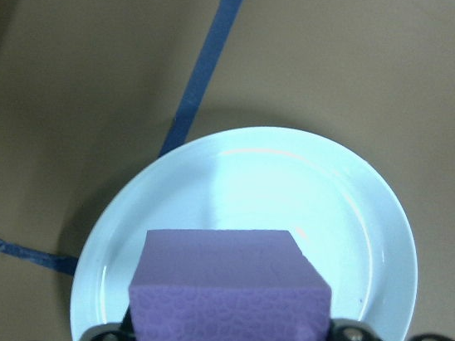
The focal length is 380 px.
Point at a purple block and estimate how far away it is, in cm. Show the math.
Pixel: (216, 294)
Opposite edges: (129, 294), (330, 294)
Size in the image = 330 − 129 = 201 px
Real size ≈ 5.9 cm
Distance = focal length × real size ÷ size in the image = 380 × 5.9 ÷ 201 = 11.2 cm
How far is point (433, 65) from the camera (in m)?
0.224
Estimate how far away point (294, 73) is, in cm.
21.2
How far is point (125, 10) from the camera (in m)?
0.192
